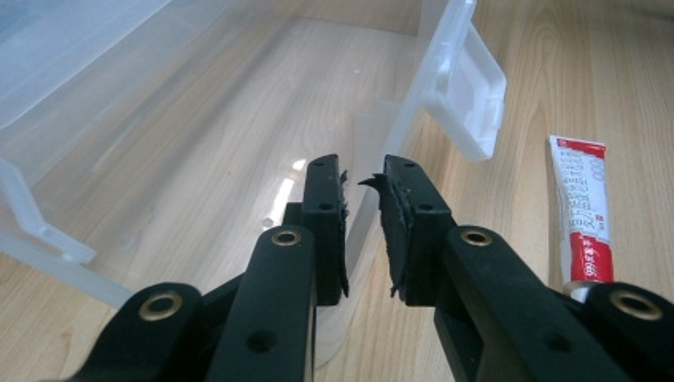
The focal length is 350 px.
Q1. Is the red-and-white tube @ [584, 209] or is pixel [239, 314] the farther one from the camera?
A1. The red-and-white tube @ [584, 209]

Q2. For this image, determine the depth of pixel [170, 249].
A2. 21 cm

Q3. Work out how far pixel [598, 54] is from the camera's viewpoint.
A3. 30 cm

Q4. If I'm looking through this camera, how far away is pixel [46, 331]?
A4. 19 cm

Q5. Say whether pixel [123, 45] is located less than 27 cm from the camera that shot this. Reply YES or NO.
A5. NO

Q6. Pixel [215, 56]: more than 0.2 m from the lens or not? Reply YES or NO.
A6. YES

